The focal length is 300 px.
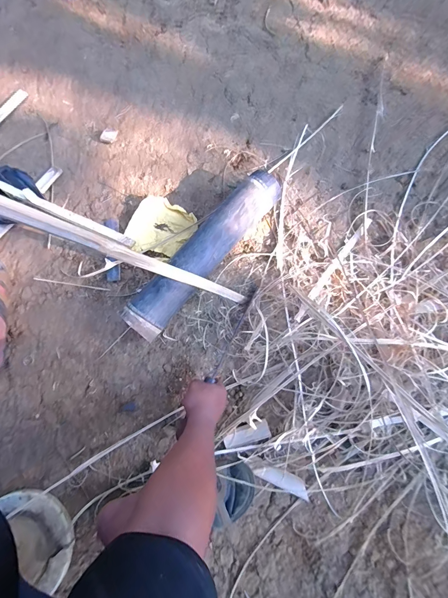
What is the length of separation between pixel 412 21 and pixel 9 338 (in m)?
1.59

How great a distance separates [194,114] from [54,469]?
963 millimetres

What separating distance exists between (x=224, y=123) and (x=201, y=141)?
93 millimetres

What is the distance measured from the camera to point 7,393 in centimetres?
66.8

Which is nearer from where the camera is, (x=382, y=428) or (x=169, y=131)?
(x=382, y=428)

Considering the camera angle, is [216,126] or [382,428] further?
[216,126]

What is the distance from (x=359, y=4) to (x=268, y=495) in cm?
154.1

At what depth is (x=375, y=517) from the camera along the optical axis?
598 mm

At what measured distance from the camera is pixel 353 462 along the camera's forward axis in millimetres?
584

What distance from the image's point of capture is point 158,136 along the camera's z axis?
84.5 centimetres

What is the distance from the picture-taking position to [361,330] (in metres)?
0.66

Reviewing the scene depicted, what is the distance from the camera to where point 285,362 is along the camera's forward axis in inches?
26.33

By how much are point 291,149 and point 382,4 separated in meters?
0.74

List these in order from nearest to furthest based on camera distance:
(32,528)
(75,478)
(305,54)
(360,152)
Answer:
(32,528)
(75,478)
(360,152)
(305,54)

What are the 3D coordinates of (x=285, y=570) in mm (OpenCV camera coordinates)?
(117, 520, 570)

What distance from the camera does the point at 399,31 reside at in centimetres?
100.9

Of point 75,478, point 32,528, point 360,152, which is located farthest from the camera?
point 360,152

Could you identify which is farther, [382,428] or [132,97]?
[132,97]

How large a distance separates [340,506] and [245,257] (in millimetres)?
571

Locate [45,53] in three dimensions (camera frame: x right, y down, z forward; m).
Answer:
(-0.558, -0.766, 0.929)

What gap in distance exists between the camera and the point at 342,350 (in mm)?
633

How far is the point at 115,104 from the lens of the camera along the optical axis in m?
0.88

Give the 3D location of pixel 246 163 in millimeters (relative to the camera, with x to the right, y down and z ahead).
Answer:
(62, -373, 822)
